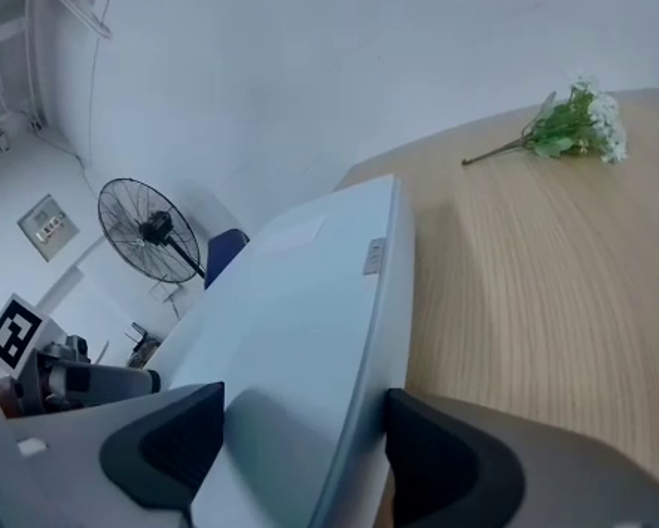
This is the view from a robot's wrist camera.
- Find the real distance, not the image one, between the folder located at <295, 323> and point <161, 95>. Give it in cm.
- 129.3 cm.
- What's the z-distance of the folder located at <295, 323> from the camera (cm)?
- 10.9 cm.
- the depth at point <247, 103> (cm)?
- 69.8 cm.
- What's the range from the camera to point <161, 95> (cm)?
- 75.6 cm.
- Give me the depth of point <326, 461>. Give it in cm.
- 5.7 cm.
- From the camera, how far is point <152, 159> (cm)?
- 109.7 cm.
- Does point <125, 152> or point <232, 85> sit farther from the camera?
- Point <125, 152>.
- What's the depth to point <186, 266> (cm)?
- 136.3 cm.
